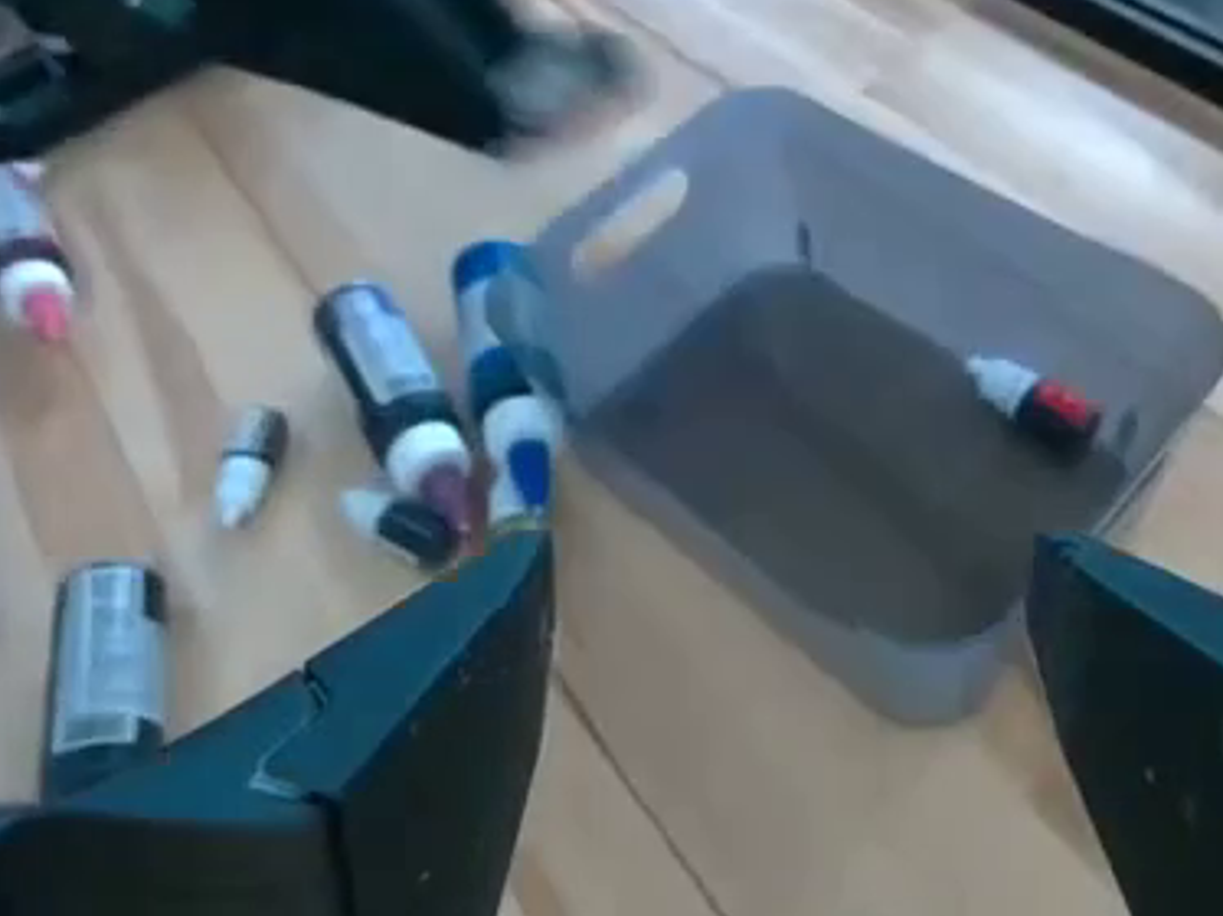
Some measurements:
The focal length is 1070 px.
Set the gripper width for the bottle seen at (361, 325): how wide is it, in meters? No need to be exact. approximately 0.03 m
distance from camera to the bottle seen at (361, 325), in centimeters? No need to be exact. approximately 41 cm
